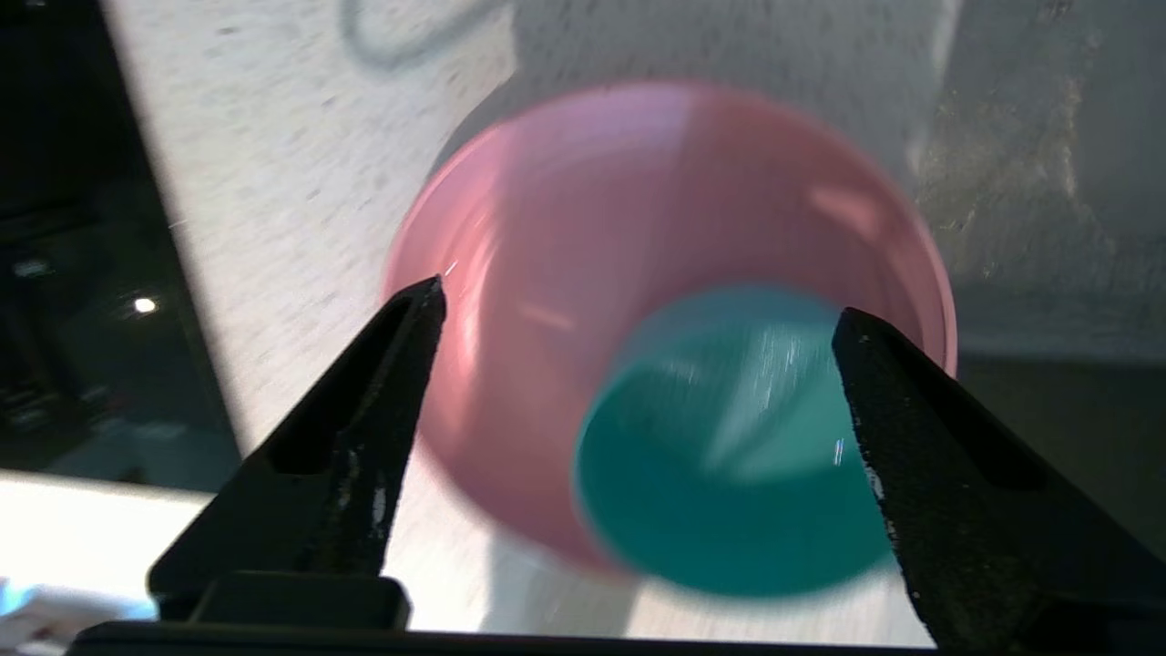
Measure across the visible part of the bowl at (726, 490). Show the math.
True size ~ 10.6 cm
Opposite edges: (685, 300), (749, 596)
Size in pixels = sqrt((749 - 685)**2 + (596 - 300)**2) = 303 px
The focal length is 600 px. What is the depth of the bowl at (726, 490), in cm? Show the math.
Distance from the camera = focal length * true size / size in pixels = 600 * 10.6 / 303 = 21.0 cm
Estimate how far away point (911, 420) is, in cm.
10.3
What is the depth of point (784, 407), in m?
0.217
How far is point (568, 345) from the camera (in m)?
0.227
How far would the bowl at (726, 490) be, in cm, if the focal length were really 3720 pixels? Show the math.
Distance from the camera = focal length * true size / size in pixels = 3720 * 10.6 / 303 = 130.1 cm
